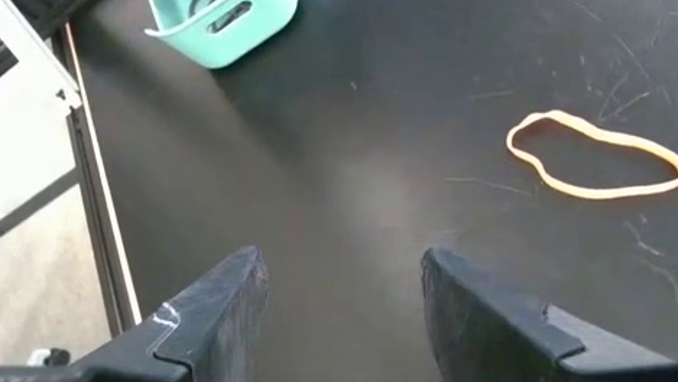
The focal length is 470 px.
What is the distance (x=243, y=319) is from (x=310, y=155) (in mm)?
213

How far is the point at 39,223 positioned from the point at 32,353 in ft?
1.450

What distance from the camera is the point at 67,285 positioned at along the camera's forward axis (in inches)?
55.58

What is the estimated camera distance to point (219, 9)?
290 mm

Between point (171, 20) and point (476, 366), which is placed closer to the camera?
point (476, 366)

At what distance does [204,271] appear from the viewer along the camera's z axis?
0.959 feet

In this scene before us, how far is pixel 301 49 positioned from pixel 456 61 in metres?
0.105

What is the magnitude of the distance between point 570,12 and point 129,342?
0.280 m

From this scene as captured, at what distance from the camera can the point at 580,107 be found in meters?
0.245

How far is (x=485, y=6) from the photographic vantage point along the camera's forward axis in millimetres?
283

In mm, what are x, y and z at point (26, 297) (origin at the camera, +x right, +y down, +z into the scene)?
(-1015, 346, 1460)

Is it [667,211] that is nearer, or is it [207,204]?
[667,211]

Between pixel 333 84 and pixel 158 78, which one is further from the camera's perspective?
pixel 158 78

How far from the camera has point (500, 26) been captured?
276 millimetres

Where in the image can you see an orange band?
(597, 156)

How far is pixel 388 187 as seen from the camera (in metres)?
0.267

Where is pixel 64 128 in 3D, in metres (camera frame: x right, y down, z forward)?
(-0.234, -0.054, 0.386)

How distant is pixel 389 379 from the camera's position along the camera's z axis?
0.767ft
